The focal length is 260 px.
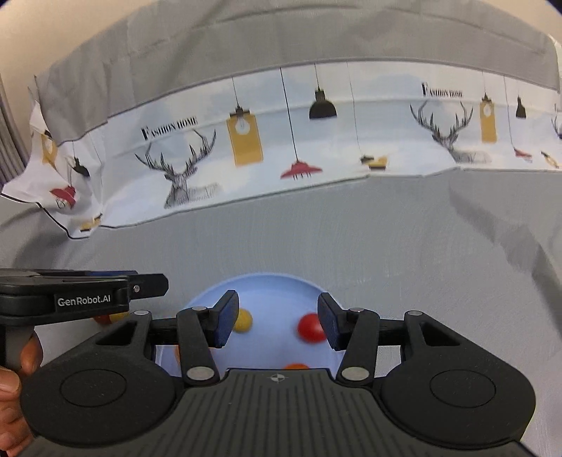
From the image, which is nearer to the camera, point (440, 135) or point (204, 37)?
point (204, 37)

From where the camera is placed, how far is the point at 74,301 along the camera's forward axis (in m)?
0.100

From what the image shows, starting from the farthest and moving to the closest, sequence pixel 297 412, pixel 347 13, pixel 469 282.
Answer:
pixel 347 13, pixel 469 282, pixel 297 412

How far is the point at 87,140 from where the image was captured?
0.475 metres

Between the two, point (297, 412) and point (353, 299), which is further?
point (353, 299)

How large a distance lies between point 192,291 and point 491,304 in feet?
1.265

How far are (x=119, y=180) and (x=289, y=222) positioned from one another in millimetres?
437

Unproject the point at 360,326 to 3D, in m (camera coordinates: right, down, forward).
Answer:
(0.027, 0.030, 0.081)

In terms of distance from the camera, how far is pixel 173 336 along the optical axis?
0.273 ft

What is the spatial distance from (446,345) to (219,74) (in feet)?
1.820

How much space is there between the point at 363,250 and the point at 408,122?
364 mm

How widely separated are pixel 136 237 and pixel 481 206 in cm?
60.5

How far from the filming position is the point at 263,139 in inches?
20.71

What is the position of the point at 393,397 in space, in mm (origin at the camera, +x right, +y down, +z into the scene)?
(26, 36, 46)

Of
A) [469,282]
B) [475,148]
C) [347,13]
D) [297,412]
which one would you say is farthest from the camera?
[475,148]

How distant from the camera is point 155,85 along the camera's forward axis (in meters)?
0.442

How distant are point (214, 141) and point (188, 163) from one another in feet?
0.256

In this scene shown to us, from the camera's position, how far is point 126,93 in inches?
17.30

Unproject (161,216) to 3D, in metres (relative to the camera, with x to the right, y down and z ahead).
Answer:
(-0.222, -0.036, 0.463)

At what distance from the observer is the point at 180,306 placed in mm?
313

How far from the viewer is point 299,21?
39.5cm

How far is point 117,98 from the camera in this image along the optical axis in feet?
1.450

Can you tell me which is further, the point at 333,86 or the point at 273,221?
the point at 333,86
